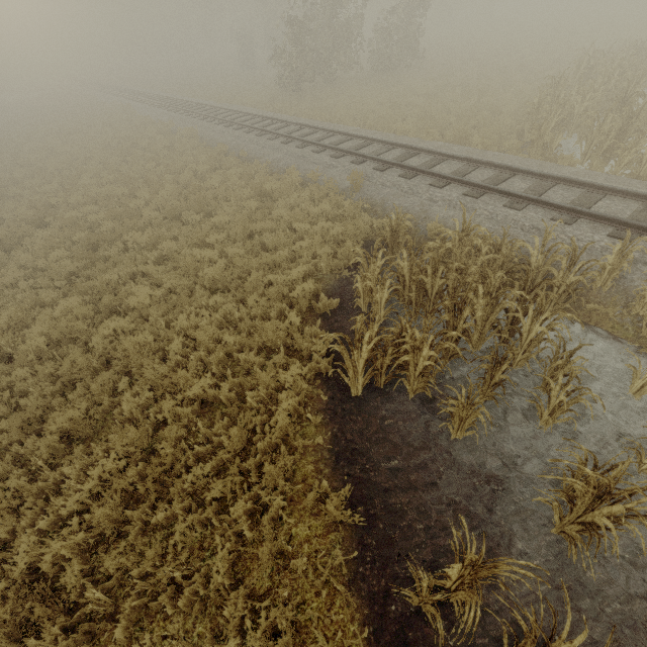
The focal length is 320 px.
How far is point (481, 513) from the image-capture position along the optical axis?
4.50 m

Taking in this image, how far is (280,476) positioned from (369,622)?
1944 mm

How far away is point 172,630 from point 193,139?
20.7 m

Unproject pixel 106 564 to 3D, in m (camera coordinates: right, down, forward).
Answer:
(-2.80, 3.11, 4.18)

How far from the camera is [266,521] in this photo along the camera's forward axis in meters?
4.30

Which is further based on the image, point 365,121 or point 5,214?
point 365,121

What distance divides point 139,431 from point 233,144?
636 inches

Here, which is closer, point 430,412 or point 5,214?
point 430,412

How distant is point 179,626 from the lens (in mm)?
3990

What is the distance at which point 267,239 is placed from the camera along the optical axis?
10.0 m

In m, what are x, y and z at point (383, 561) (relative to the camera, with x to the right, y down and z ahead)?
(0.79, 3.11, 4.22)

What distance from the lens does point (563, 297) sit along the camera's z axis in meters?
6.27

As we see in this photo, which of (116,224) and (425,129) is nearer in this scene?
(116,224)

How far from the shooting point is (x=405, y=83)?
72.8ft

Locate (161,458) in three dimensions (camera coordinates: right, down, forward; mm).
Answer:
(-2578, 2145, 5141)

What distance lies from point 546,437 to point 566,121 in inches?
551

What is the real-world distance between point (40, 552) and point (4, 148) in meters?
32.2

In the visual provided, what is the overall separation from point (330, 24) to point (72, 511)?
1150 inches

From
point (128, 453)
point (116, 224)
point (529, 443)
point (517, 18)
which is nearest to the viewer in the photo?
point (529, 443)

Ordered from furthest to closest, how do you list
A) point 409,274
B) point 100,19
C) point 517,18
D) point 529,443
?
point 100,19 > point 517,18 > point 409,274 > point 529,443
